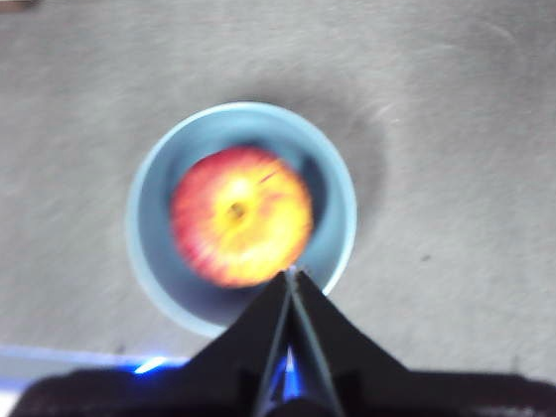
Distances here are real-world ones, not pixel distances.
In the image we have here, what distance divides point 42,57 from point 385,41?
0.24 meters

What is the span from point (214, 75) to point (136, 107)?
59 mm

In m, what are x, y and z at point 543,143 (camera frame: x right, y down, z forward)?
(0.156, -0.038, 0.258)

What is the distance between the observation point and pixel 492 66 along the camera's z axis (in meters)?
0.26

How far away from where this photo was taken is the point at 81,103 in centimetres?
31.4

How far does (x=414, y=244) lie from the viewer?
27.2cm

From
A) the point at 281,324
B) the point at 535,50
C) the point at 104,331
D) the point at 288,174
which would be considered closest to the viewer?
the point at 281,324

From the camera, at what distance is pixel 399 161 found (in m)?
0.27

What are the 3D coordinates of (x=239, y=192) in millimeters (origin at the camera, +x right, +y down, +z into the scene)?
(-19, -8, 227)

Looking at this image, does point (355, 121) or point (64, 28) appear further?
point (64, 28)

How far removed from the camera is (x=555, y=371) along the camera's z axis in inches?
10.10

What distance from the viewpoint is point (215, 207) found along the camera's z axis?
0.749 feet

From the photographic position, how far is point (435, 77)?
0.27 m

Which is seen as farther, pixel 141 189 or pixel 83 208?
pixel 83 208

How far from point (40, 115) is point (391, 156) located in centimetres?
24.4

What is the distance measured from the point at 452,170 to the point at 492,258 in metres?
0.06

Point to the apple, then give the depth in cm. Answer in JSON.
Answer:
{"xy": [241, 214], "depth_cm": 22.8}

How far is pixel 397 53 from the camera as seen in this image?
0.900ft

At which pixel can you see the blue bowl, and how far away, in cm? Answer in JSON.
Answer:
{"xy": [171, 296], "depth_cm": 24.2}
